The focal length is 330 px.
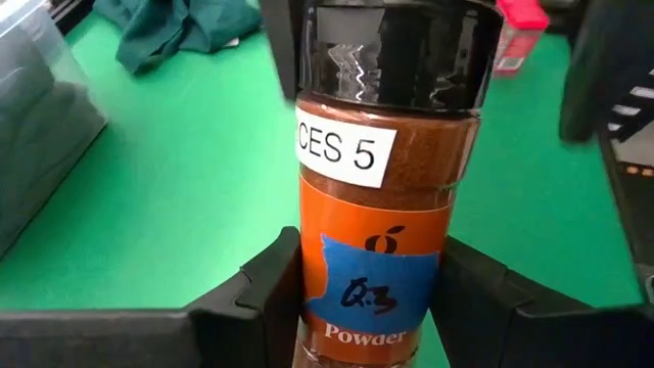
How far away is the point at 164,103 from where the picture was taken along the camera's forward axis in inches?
15.88

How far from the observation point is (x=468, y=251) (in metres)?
0.08

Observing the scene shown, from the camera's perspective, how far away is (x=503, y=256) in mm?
321

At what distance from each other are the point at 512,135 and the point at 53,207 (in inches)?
20.23

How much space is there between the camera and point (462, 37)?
0.203ft

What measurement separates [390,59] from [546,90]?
50.4cm

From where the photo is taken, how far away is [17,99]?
0.894 ft

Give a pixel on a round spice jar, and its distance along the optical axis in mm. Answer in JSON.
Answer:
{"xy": [380, 175], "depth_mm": 68}

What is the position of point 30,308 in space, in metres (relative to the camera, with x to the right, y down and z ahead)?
(-0.256, 0.103, 0.279)

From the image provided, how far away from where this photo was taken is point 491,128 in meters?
0.41

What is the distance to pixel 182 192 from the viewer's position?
339 millimetres

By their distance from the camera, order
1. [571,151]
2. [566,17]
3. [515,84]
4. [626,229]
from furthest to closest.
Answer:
[566,17] > [515,84] > [571,151] > [626,229]

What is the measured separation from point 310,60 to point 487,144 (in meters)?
0.38

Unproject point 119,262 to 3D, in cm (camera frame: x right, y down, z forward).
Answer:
(-19.1, 6.8, 29.7)

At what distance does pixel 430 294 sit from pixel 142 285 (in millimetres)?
282

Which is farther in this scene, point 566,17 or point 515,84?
point 566,17

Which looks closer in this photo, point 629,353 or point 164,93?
point 629,353

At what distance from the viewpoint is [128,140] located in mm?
371
